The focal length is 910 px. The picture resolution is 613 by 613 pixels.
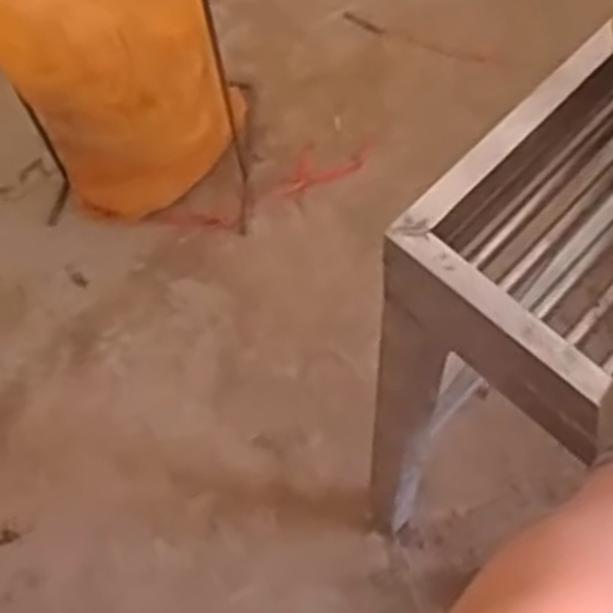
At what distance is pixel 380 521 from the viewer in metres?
1.517

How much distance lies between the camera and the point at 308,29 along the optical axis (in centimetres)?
189.9

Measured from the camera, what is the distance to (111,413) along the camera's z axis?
1.649m

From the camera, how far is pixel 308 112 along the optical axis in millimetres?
1821

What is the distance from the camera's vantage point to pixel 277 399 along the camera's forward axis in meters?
1.610

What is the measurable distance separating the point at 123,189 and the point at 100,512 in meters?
0.567

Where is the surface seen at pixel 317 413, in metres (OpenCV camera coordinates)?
(0.022, 0.181, 1.602)

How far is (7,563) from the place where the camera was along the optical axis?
155.7 cm

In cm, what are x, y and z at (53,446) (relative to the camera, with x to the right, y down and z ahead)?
(-43.1, 23.6, 163.9)

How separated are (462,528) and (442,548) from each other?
0.047 meters

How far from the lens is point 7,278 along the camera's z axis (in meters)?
1.736

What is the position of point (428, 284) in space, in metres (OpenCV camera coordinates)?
(0.095, -0.018, 0.703)

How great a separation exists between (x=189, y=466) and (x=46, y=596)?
11.42 inches

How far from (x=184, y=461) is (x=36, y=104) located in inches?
25.11

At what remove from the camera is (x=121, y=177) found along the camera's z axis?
1684 millimetres

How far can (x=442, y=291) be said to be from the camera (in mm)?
693
